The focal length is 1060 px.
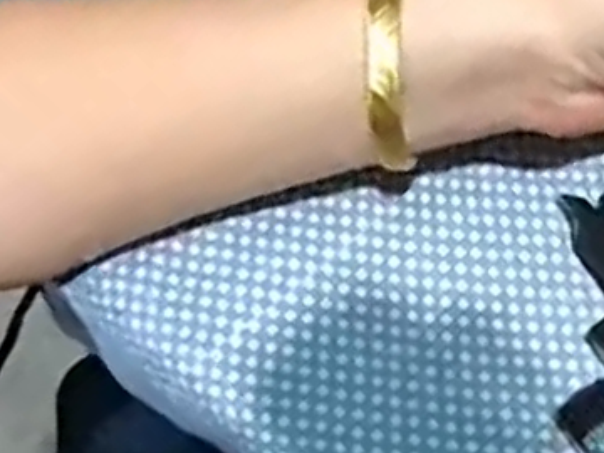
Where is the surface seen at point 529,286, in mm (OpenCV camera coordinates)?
(68, 18, 309)

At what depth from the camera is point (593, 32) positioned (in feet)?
0.76

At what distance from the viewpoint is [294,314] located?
1.034ft

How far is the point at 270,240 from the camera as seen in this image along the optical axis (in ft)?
1.06

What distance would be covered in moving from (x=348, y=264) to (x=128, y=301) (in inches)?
2.63

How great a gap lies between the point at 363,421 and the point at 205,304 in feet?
0.19

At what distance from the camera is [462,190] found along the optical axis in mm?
321

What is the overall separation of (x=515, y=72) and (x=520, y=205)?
3.15 inches

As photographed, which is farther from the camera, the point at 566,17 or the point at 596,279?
the point at 596,279

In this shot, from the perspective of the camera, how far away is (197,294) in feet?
1.06

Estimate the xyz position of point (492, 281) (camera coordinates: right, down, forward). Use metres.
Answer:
(0.057, 0.016, 0.311)

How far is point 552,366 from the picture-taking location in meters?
0.30

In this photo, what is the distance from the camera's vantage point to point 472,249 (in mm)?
315

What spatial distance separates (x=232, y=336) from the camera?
0.32m

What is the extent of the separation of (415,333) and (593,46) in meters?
0.11

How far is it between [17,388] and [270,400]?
770 millimetres

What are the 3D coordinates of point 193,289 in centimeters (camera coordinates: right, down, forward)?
(-3.2, 1.9, 32.2)

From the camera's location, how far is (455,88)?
0.833 feet

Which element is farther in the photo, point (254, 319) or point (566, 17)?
point (254, 319)

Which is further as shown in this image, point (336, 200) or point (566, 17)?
point (336, 200)
